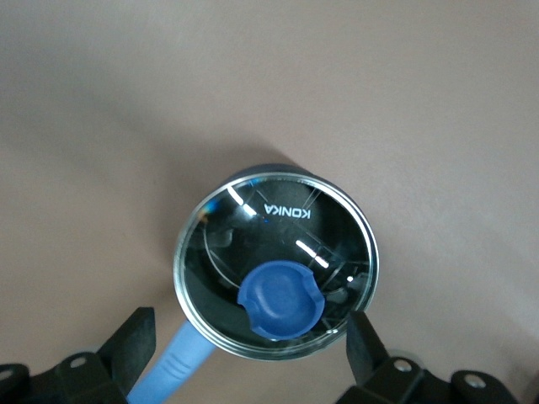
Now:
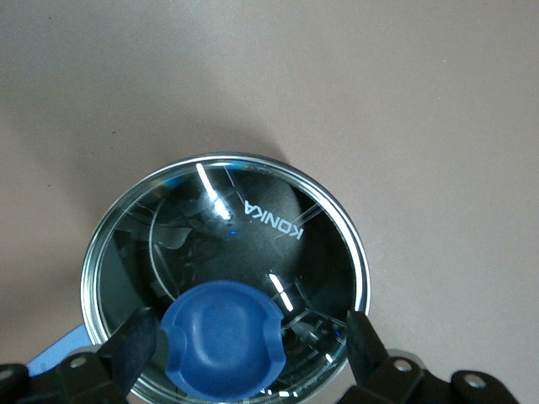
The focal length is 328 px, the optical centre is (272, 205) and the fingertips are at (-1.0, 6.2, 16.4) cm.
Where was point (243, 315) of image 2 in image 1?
[287, 280]
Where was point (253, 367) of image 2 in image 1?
[305, 309]
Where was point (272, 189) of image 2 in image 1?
[280, 189]
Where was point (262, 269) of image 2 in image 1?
[291, 246]
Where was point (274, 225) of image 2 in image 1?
[289, 214]
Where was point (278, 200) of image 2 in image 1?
[286, 196]
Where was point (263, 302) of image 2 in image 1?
[297, 268]
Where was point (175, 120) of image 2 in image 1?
[195, 158]
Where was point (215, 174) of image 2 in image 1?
[238, 192]
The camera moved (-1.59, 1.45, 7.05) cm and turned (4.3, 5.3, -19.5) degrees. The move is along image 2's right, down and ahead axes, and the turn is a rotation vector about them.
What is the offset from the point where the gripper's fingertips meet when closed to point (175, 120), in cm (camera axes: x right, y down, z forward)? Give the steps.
Same point in image 1: (195, 158)
Lens distortion: small
Corrected for the turn = (195, 158) rotated by (-4.3, -5.3, 19.5) degrees = (180, 153)
Shift in y = 153 - 120 = 33 px
Pixels from centre = 153 - 205 = -52 px
Depth = (focal length · move down - pixels from centre · move ahead) / shift = (328 · 1.45 - (-52) · 7.05) / 33 = (475.6 - (-366.6)) / 33 = 842.2 / 33 = 25.5 cm
Right of the camera = (x - centre x) · depth / focal length = (175 - 272) · 25.5 / 328 = -7.5 cm
Down from the camera = (y - centre y) · depth / focal length = (120 - 205) · 25.5 / 328 = -6.6 cm
From the fingertips = (right, down, depth) - fingertips = (-7.5, -6.6, 25.5) - (-1.0, 6.2, 16.4) = (-6.5, -12.8, 9.1) cm
Between the fingers? no
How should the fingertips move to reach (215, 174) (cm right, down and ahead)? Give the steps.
Same point in image 1: (238, 192)
Lens distortion: small
Corrected for the turn = (238, 192) rotated by (-4.3, -5.3, 19.5) degrees = (210, 200)
Shift in y = 200 - 174 = 26 px
Pixels from centre = 200 - 205 = -5 px
Depth = (focal length · move down - pixels from centre · move ahead) / shift = (328 · 1.45 - (-5) · 7.05) / 26 = (475.6 - (-35.25)) / 26 = 510.85 / 26 = 19.6 cm
Right of the camera = (x - centre x) · depth / focal length = (215 - 272) · 19.6 / 328 = -3.4 cm
Down from the camera = (y - centre y) · depth / focal length = (174 - 205) · 19.6 / 328 = -1.9 cm
From the fingertips = (right, down, depth) - fingertips = (-3.4, -1.9, 19.6) - (-1.0, 6.2, 16.4) = (-2.4, -8.1, 3.2) cm
Between the fingers? no
